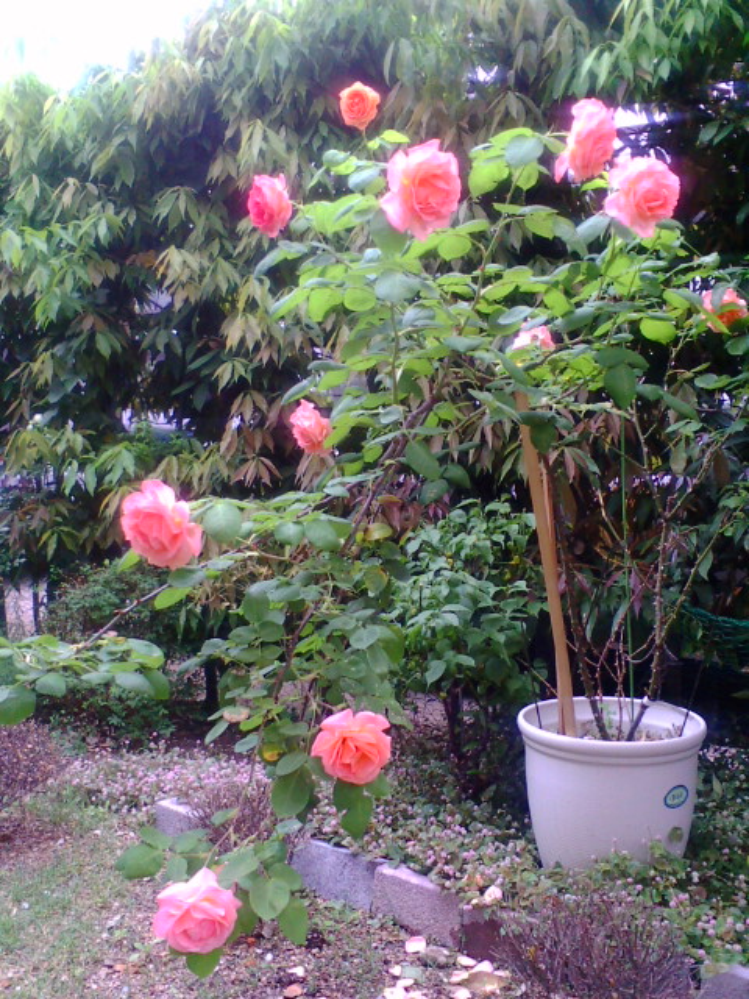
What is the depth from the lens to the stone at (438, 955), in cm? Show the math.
Edges: (418, 952), (453, 961)
Actual size across the view: about 6.2 cm
Apparent size = sqrt((453 - 418)^2 + (961 - 952)^2) = 36 px
Focal length: about 1010 px
Distance = focal length * actual size / apparent size = 1010 * 6.2 / 36 = 173.9 cm
